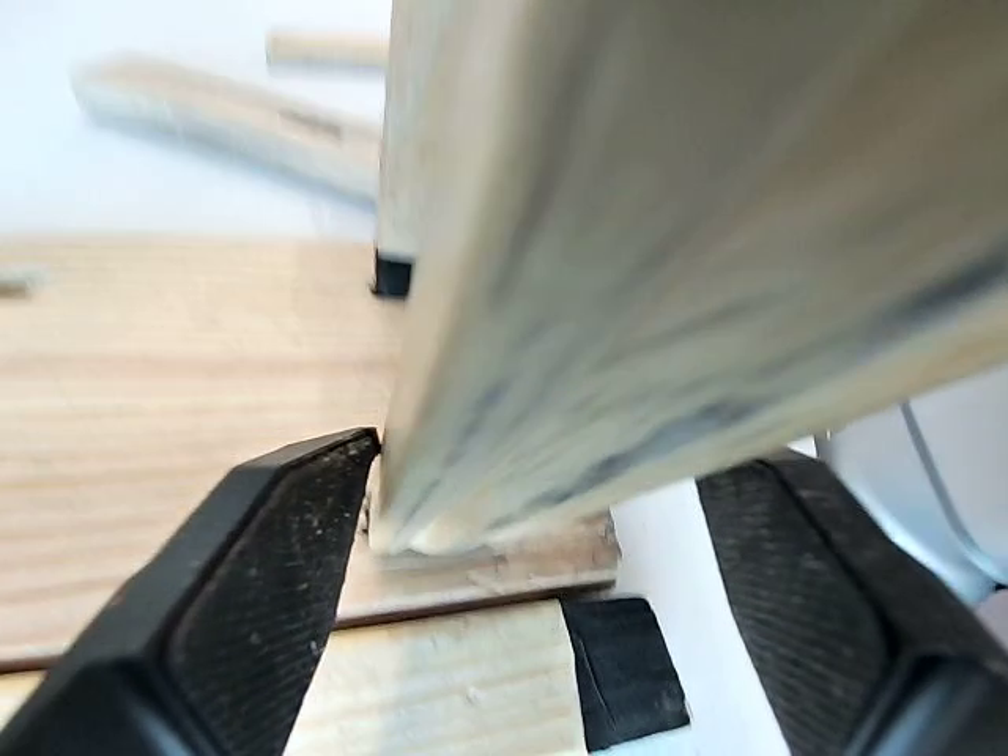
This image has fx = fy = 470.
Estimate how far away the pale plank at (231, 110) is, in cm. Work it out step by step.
Physical size ≈ 2.8 cm
Endpoints: (221, 147), (240, 84)
Size in pixels = √((240 - 221)² + (147 - 84)²) = 66 px
Distance = focal length · physical size / size in pixels = 470 · 2.8 / 66 = 19.9 cm
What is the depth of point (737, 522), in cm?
7.7
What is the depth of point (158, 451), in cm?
12.2
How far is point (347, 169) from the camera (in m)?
0.21
